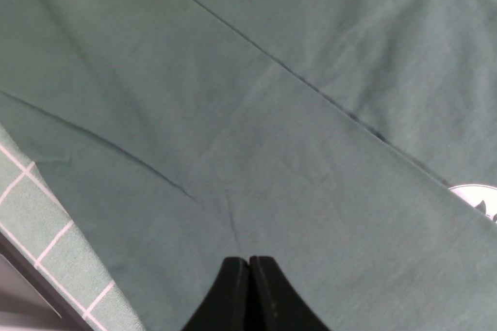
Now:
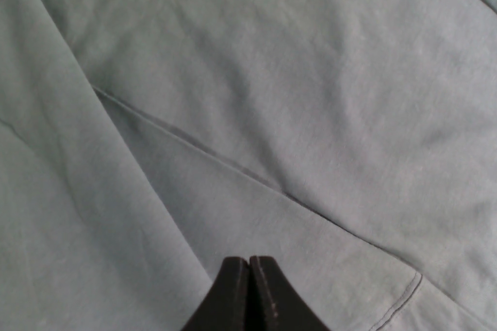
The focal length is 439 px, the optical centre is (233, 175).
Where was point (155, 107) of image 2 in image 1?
[428, 66]
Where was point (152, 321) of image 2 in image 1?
[369, 248]
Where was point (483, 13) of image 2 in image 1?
out of view
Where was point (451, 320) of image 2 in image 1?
out of view
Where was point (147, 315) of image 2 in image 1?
[366, 241]
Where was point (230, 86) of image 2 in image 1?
out of view
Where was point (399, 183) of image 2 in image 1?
out of view
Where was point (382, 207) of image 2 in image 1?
out of view
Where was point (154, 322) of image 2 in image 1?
[370, 250]
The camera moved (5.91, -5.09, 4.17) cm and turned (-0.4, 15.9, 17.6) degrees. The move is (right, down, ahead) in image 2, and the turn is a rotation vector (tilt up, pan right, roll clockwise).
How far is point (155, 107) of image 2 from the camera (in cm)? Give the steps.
Match in image 1: (428, 66)
Lens distortion: small
Without the rotation = (428, 66) rotated by (0.4, -15.9, -17.6) degrees = (258, 38)
Parallax in x = 258 - 155 = 103 px
Pixels from centre = 258 - 233 = 25 px
Depth = (focal length * move right - pixels from centre * move ahead) / parallax = (439 * 5.91 - 25 * 4.17) / 103 = (2594.49 - 104.25) / 103 = 2490.24 / 103 = 24.2 cm
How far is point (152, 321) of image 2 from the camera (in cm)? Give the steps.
Match in image 1: (369, 248)
Lens distortion: small
Without the rotation = (369, 248) rotated by (0.4, -15.9, -17.6) degrees = (259, 217)
Parallax in x = 259 - 152 = 107 px
Pixels from centre = 259 - 233 = 26 px
Depth = (focal length * move right - pixels from centre * move ahead) / parallax = (439 * 5.91 - 26 * 4.17) / 107 = (2594.49 - 108.42) / 107 = 2486.07 / 107 = 23.2 cm
